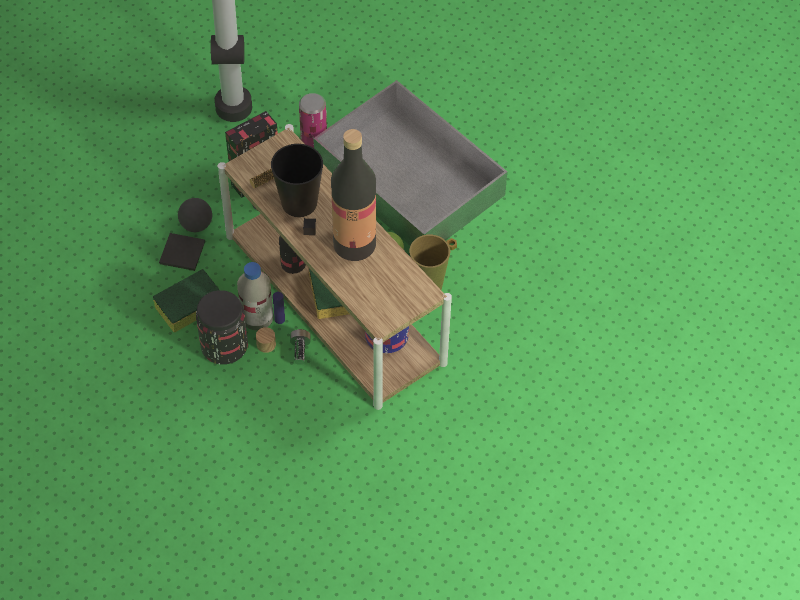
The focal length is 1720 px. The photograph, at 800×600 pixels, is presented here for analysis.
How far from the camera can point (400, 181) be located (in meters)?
3.41

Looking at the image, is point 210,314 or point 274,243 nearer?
point 210,314

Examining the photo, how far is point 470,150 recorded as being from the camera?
11.114ft

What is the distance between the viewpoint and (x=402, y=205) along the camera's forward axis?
3376 mm

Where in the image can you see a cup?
(431, 256)

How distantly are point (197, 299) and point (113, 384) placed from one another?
0.22 meters

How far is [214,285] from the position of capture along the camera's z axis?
3226 millimetres

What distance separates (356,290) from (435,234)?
33.7cm

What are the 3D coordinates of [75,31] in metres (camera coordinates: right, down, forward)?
(-0.685, -0.567, 3.625)

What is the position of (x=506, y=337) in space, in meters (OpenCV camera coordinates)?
(0.199, 0.070, 3.212)

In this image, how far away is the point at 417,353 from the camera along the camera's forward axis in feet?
10.40

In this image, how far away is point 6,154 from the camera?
3.44 m

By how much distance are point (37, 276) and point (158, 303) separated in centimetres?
25.8

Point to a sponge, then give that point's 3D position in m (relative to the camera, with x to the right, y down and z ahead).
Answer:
(183,299), at (-0.404, -0.001, 3.207)

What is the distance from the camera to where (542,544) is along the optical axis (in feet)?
9.77

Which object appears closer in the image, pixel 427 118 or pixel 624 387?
pixel 624 387

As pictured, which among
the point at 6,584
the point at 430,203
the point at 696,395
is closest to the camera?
the point at 6,584

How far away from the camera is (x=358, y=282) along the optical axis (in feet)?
9.87

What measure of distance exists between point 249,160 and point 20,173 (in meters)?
0.54
